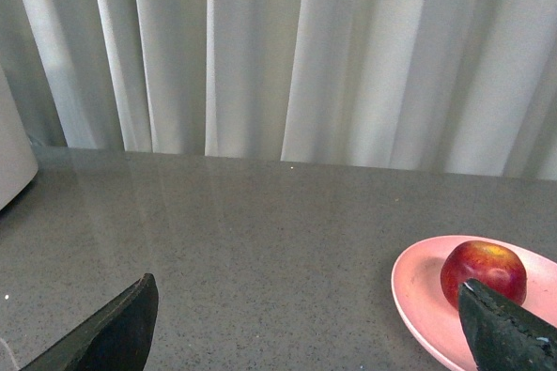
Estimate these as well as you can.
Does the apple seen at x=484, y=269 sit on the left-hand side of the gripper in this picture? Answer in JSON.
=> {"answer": false}
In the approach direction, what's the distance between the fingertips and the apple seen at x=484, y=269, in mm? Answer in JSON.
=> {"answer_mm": 219}
